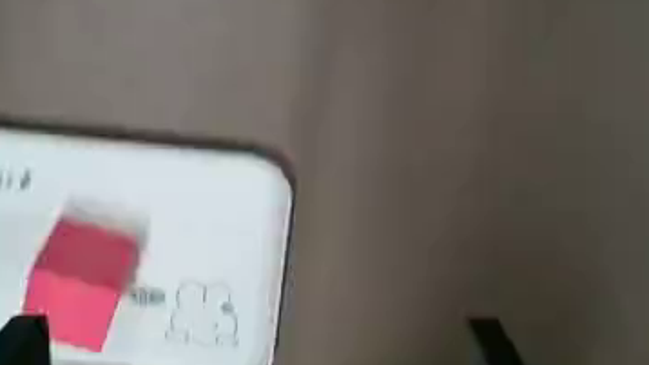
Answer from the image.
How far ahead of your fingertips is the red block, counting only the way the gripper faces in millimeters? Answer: 314
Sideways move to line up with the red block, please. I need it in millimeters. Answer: left by 145
